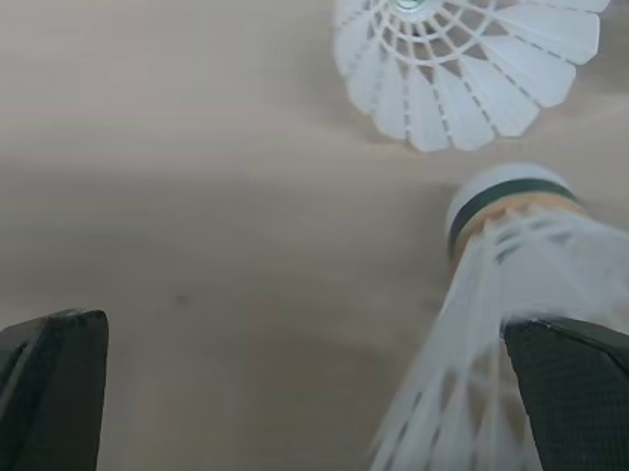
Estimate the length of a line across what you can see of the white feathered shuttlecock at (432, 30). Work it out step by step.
Physical size ≈ 7.6 cm
Edges: (334, 30), (598, 30)
Size in pixels = 598 - 334 = 264 px
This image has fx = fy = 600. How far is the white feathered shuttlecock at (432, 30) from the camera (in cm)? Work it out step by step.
Distance from the camera = focal length · physical size / size in pixels = 600 · 7.6 / 264 = 17.3 cm
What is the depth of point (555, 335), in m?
0.09
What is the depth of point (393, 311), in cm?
13.8
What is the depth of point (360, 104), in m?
0.19
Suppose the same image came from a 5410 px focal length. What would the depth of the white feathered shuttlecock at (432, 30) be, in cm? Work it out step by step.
Distance from the camera = focal length · physical size / size in pixels = 5410 · 7.6 / 264 = 155.7 cm
